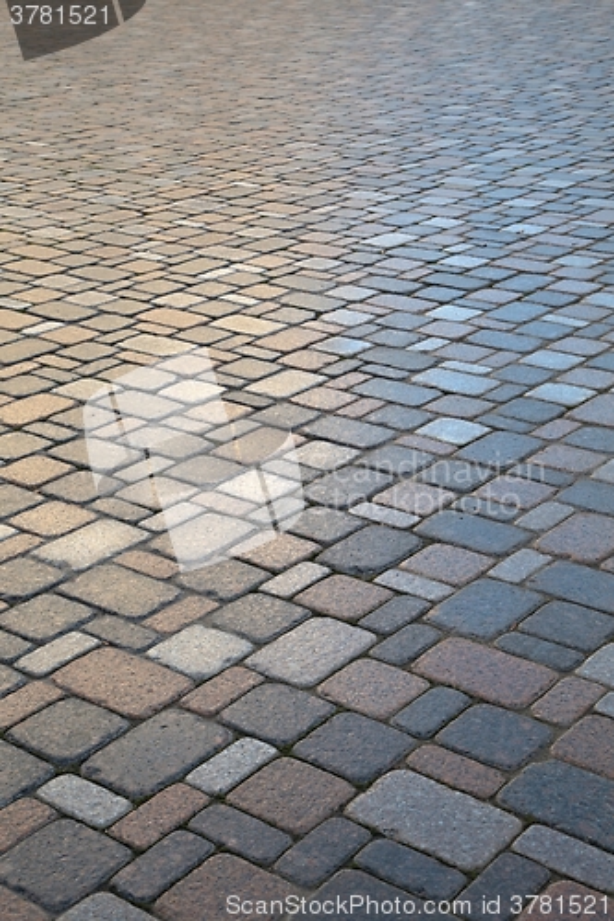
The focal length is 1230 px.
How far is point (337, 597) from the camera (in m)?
3.57
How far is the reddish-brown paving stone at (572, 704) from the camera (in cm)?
311.4
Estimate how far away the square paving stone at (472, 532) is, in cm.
390.6
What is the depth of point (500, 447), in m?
4.45
